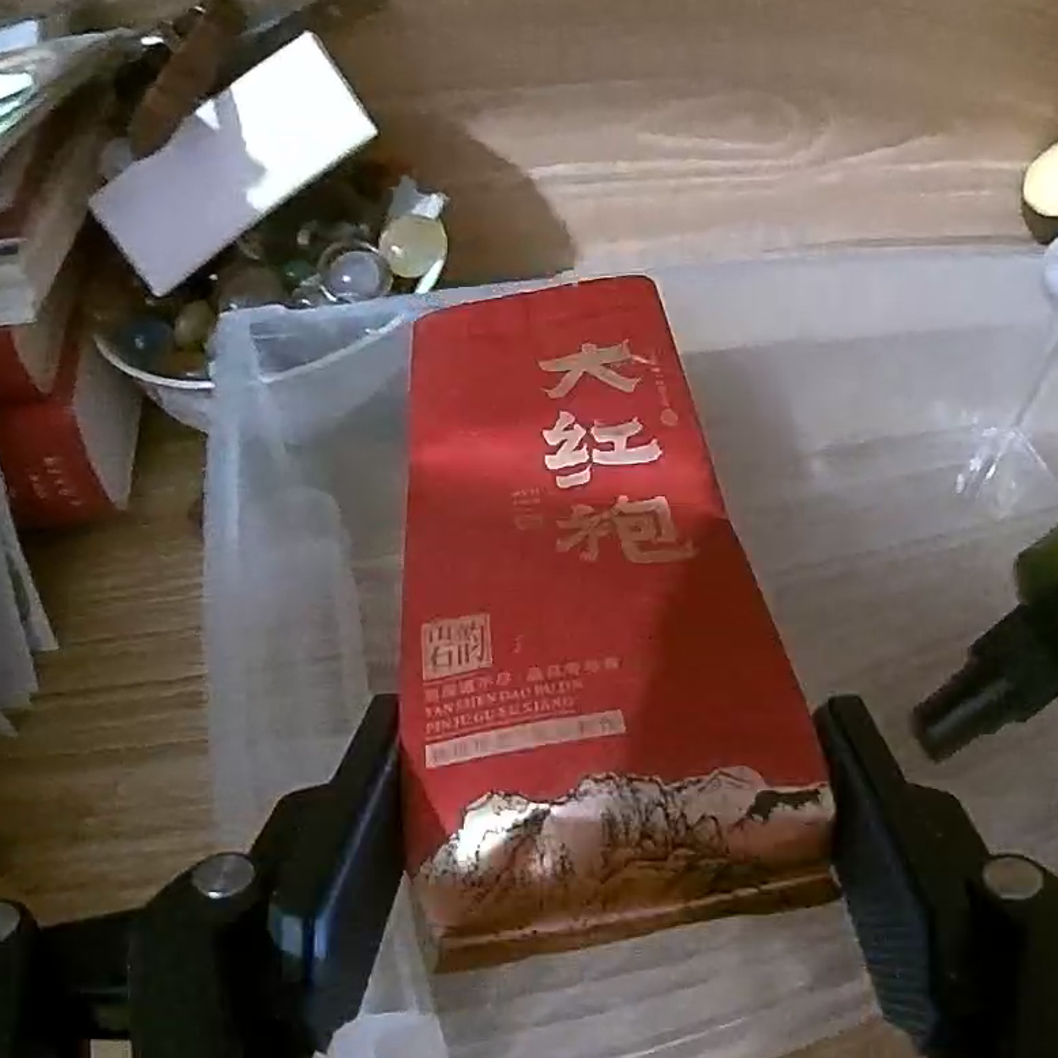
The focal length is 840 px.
To drag the white eraser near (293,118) away from the red pouch, should I pull it leftward in the picture?
Answer:
Yes.
If fog creeps into the image from the top edge, which of the white eraser or the red pouch is swallowed first?
Answer:
The white eraser.
Which direction, right or left, is a sideways-moving arm going if it passes over the red pouch before the white eraser?
Answer:
Left.
